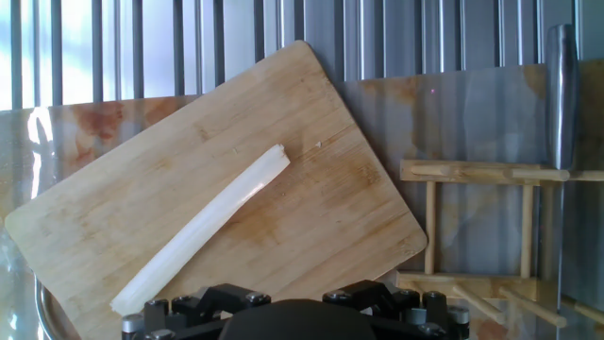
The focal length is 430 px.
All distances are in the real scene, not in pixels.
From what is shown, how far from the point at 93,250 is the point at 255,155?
0.576 ft

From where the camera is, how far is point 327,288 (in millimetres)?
409

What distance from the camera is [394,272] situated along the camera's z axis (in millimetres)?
424

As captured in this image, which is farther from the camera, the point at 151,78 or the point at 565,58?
the point at 151,78

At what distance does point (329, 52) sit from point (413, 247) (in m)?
0.209

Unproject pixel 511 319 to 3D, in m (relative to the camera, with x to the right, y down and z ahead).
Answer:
(0.206, 0.153, 0.429)

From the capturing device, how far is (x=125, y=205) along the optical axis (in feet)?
1.322

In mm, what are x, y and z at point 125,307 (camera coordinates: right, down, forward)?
(-161, 127, 385)

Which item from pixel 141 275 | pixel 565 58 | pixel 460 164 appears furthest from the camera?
pixel 460 164

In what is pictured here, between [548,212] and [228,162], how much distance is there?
0.322m

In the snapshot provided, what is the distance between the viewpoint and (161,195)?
1.324 feet

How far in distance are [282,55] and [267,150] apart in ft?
0.301

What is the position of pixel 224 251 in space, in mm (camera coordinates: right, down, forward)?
(-77, 81, 406)

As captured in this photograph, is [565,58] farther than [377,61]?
No

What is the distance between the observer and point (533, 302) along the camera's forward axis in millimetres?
408

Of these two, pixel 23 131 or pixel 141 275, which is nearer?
pixel 141 275

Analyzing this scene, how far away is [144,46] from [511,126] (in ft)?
1.224

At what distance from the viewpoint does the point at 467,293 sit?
16.45 inches

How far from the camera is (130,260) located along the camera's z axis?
0.404m

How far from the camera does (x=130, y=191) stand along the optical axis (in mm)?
403

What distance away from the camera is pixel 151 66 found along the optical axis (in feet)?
1.388

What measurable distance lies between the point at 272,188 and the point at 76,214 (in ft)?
0.605

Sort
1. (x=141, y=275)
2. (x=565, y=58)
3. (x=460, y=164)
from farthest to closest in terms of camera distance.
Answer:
(x=460, y=164) > (x=141, y=275) > (x=565, y=58)
